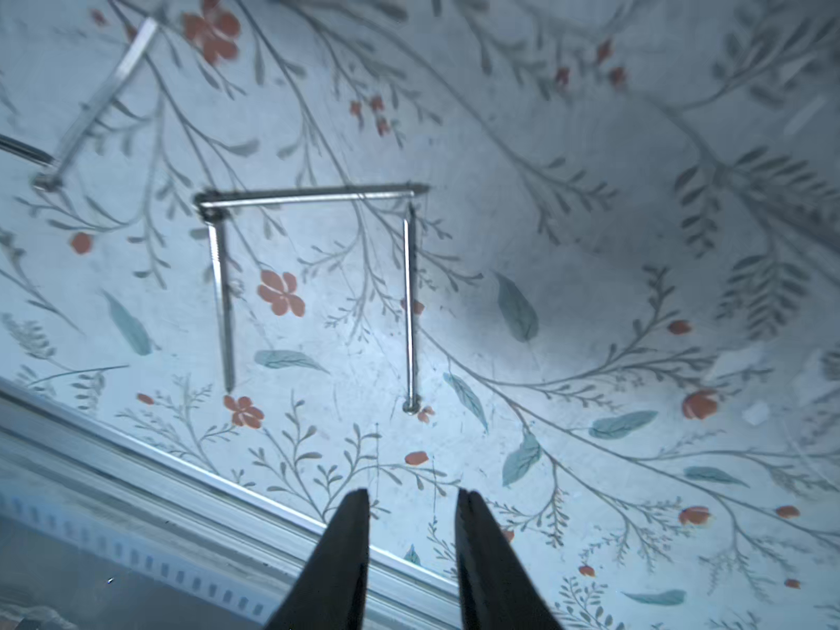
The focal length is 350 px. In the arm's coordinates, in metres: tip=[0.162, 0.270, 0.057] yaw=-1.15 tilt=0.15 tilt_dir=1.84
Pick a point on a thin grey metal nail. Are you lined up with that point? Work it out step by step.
Thin grey metal nail: at (411, 405)
Spot straight below the gripper: (437, 388)
Gap right in the image ≈ -0.010 m
Gap up in the image ≈ -0.008 m
Image right, in the arm's axes = (cos(yaw), sin(yaw)) = (cos(-1.15), sin(-1.15)) = (0.408, -0.913)
Image up, in the arm's axes = (-sin(yaw), cos(yaw)) = (0.913, 0.408)
Move = gap right × image right + gap up × image up = -0.010 × (0.408, -0.913) + (-0.008) × (0.913, 0.408) = (-0.011, 0.006) m
Goal = tip + move = (0.162, 0.270) + (-0.011, 0.006) = (0.151, 0.276) m
Length of the move = √((-0.011)² + 0.006²) = 0.013 m
Lined up (within 0.02 m)? 0.013 < 0.02, so yes
